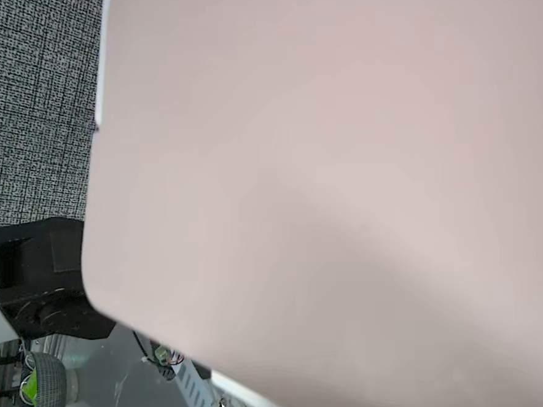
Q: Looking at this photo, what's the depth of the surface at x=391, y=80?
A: 71 millimetres
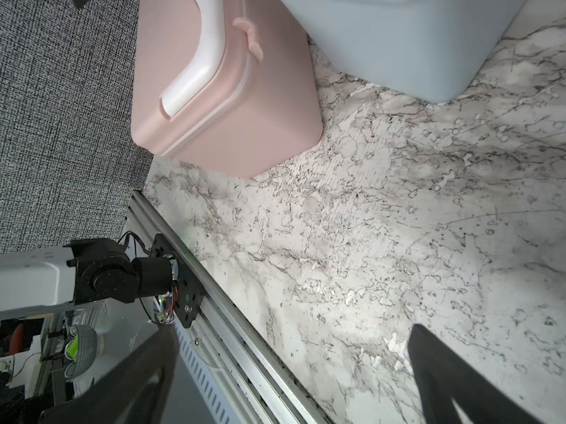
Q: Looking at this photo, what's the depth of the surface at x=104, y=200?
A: 630 millimetres
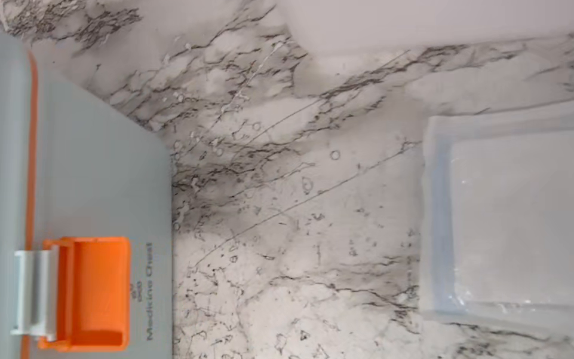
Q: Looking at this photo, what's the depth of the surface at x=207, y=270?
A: 259 millimetres
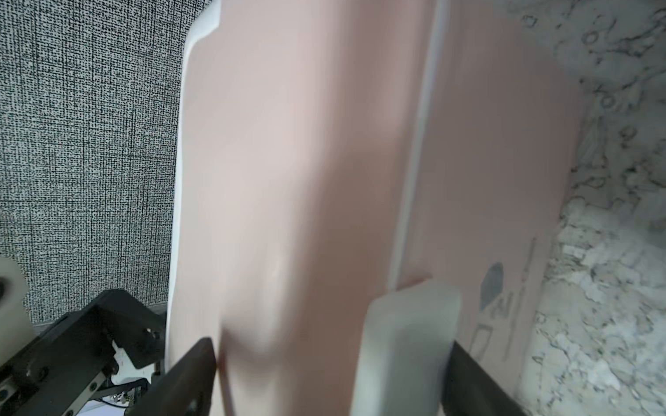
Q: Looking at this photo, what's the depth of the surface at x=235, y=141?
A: 88 millimetres
